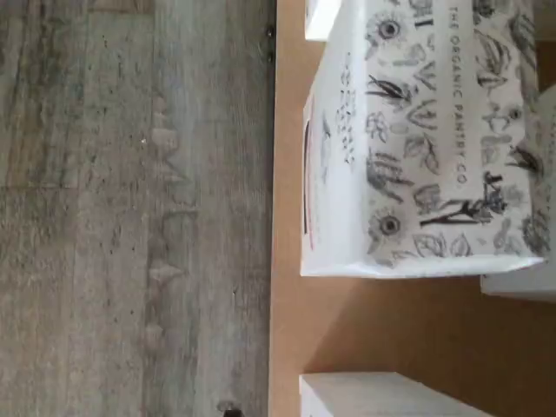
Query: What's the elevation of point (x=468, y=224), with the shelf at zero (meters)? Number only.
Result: 0.19
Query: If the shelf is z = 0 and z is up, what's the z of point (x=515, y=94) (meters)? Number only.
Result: 0.18
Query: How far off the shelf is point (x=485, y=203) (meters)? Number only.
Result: 0.19
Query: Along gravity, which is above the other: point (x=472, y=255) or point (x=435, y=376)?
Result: point (x=472, y=255)
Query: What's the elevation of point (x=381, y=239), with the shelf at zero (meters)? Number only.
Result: 0.18
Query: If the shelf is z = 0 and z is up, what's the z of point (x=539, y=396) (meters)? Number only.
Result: 0.00
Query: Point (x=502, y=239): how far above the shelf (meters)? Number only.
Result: 0.19
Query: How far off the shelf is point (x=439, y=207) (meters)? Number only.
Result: 0.19
